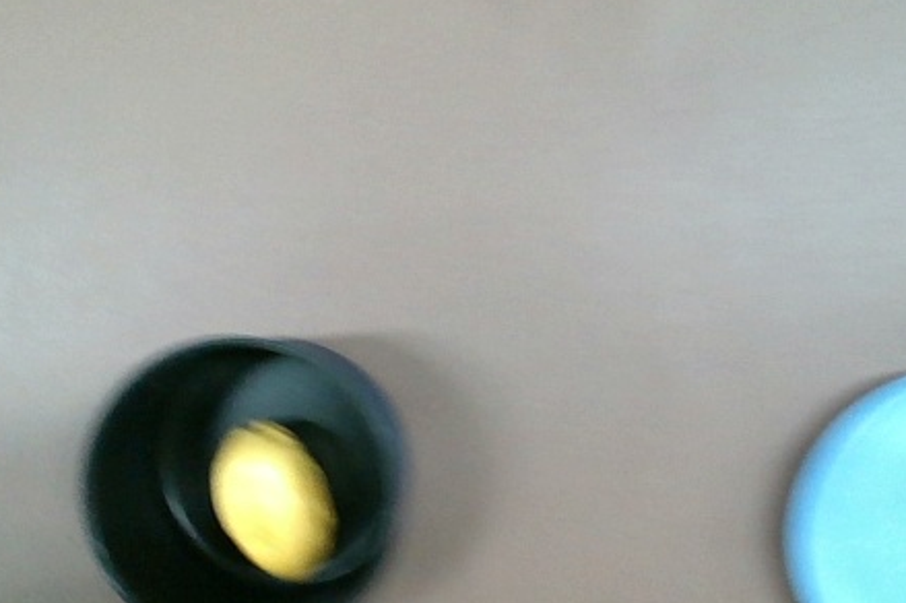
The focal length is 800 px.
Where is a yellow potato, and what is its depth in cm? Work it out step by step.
Location: (273, 504)
Edge pixels: (225, 439), (323, 562)
Size in the image = √((323 - 225)² + (562 - 439)²) = 157 px
Actual size ≈ 8.9 cm
Depth = focal length · actual size / size in the image = 800 · 8.9 / 157 = 45.4 cm
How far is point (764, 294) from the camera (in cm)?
47.2
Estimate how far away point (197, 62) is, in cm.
47.4
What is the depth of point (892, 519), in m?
0.475
